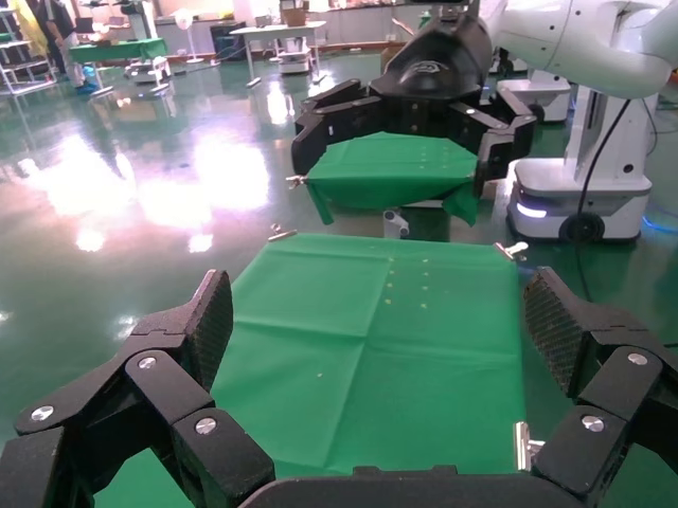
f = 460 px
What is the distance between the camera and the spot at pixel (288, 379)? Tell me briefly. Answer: The spot at pixel (288, 379) is at a depth of 0.727 m.
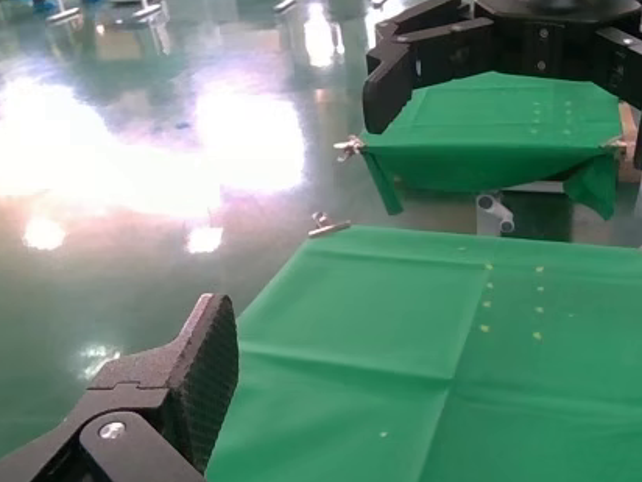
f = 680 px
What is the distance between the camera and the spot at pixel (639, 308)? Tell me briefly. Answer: The spot at pixel (639, 308) is at a depth of 0.887 m.
